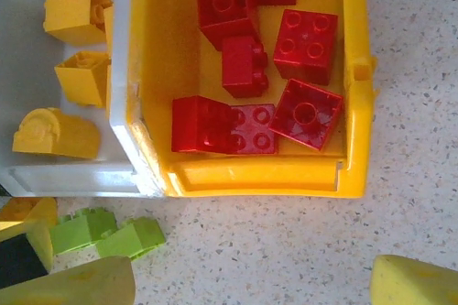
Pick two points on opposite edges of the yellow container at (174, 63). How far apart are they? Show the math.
Real span ≈ 12.0 cm
Edge pixels: (129, 57), (372, 57)
Span in the image = 372 − 129 = 243 px
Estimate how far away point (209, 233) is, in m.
0.25
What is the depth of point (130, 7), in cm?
19.1
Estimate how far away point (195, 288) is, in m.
0.25
